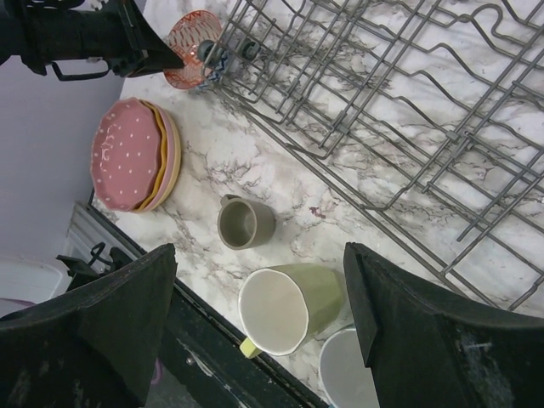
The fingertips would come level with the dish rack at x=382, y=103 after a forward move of 25.7 centimetres.
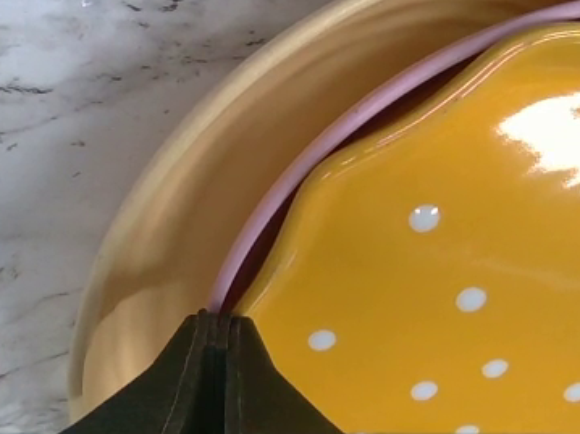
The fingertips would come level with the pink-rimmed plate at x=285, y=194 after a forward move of 1.7 centimetres.
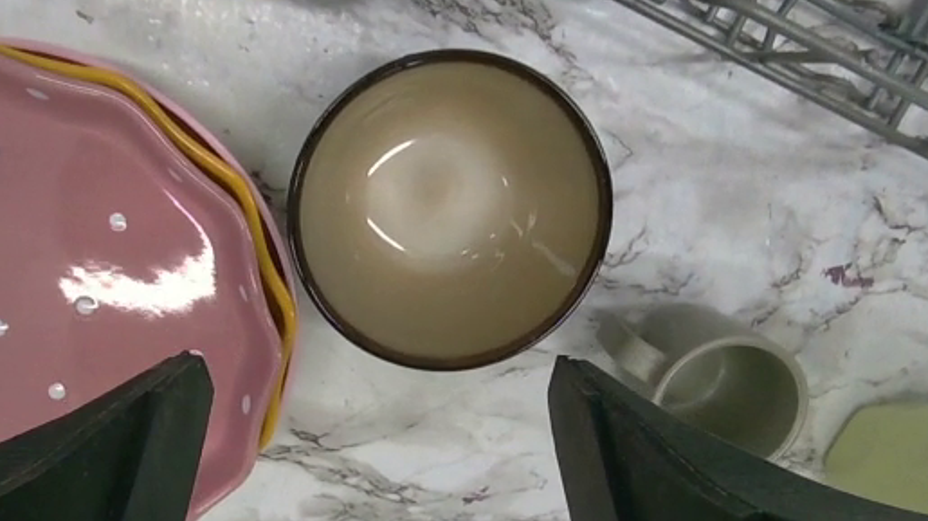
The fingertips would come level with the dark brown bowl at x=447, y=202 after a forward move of 14.0 centimetres.
